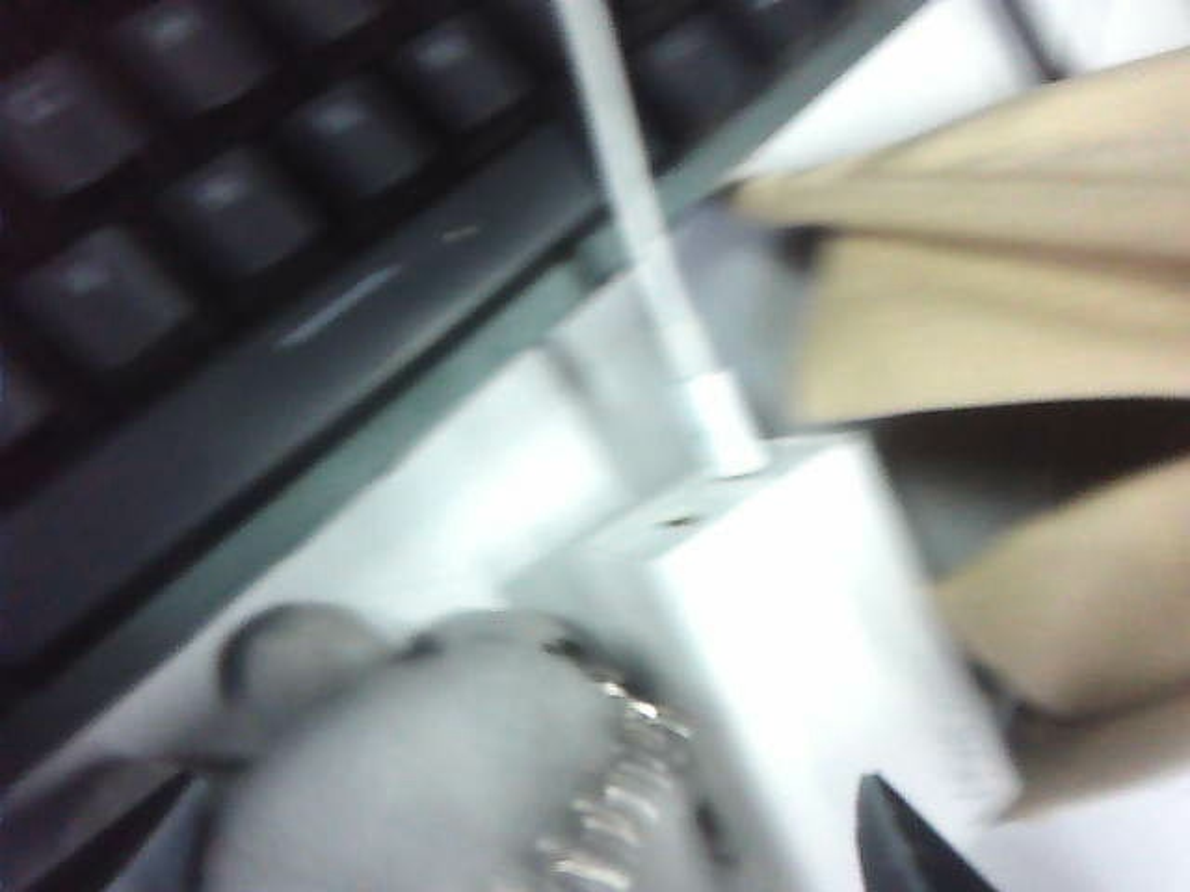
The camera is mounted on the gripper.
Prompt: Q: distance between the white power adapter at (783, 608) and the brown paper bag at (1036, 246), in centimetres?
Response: 6.2 cm or so.

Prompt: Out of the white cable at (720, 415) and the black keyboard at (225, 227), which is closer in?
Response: The black keyboard.

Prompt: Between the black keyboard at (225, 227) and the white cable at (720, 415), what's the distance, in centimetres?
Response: Best guess: 7.5 cm.

